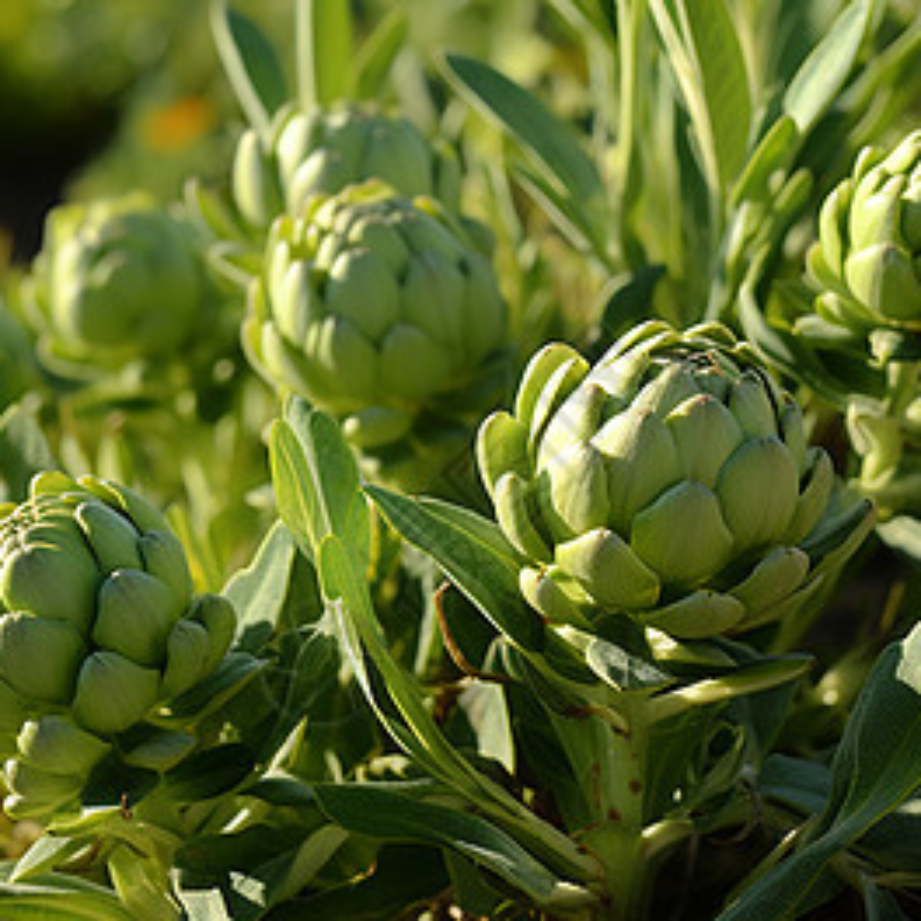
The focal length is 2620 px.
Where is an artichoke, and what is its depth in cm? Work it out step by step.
Pixel: (664, 486)
Opposite edges: (479, 434), (856, 542)
Apparent size = sqrt((856 - 479)**2 + (542 - 434)**2) = 392 px
Actual size ~ 9.1 cm
Distance = focal length * actual size / apparent size = 2620 * 9.1 / 392 = 60.8 cm
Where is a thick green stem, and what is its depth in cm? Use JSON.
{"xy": [622, 852], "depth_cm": 69.1}
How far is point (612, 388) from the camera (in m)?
0.612
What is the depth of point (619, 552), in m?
0.603
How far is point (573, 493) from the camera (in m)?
0.607
